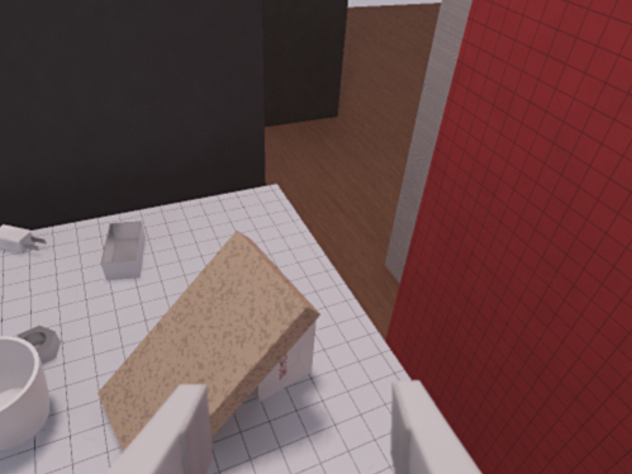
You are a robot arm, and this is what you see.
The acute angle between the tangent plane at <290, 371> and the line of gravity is 0°.
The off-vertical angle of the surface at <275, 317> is 50°.
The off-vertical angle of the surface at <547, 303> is 0°.
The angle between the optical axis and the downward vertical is 51°.
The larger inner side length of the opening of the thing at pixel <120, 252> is 0.068 m.
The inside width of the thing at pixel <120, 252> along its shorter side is 0.032 m.
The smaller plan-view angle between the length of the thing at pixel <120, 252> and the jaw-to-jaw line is 80°.
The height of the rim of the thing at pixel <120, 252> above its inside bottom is 0.024 m.
